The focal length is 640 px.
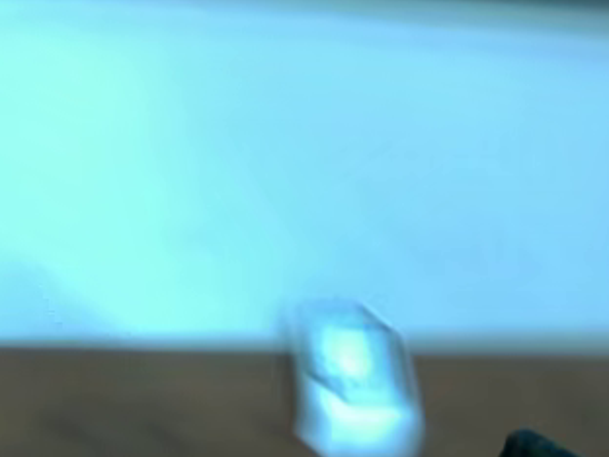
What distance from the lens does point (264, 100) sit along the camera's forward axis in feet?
1.753

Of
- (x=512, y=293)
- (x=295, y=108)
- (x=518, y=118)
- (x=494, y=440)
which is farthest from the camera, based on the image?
(x=512, y=293)

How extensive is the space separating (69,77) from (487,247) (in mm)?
438

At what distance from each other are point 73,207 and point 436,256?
0.363 m

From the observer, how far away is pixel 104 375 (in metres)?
0.625

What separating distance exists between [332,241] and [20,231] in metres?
0.299

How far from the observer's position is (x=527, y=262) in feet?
2.294

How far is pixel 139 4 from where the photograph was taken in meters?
0.469

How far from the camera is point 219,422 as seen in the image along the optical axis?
606 mm

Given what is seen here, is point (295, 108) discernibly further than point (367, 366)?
No

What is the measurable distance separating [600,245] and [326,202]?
0.302m

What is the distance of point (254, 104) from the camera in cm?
53.5

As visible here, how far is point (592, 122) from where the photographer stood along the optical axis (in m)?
0.614

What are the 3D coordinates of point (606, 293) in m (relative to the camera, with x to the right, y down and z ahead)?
(0.327, 0.072, 0.748)

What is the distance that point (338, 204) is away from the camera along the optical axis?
60.9cm

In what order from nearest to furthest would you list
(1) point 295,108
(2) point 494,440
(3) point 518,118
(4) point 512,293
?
1. (1) point 295,108
2. (3) point 518,118
3. (2) point 494,440
4. (4) point 512,293

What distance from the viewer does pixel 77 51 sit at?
1.569 ft

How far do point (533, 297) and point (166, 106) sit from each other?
45.5 centimetres

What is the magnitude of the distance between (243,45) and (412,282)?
315 millimetres

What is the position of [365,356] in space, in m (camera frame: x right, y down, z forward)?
(0.056, 0.121, 0.611)

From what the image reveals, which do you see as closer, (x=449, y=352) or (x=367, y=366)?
(x=367, y=366)

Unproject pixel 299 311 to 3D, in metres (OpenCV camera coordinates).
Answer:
(-0.007, 0.088, 0.679)

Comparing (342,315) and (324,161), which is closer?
(324,161)
